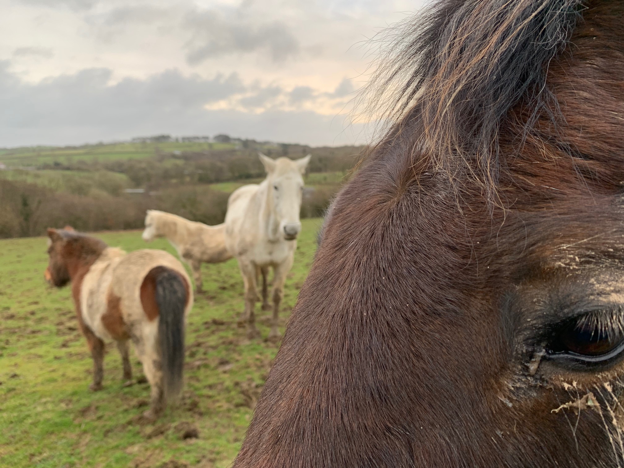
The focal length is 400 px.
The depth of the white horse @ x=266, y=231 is 329 centimeters.
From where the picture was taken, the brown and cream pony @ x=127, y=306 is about 247 centimeters away.
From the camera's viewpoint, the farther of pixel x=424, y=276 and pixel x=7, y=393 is pixel x=7, y=393.
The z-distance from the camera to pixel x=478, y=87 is 92 centimeters.
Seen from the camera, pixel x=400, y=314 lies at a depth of 88 centimeters.
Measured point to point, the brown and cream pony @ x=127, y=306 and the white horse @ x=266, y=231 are 121 centimeters apart.
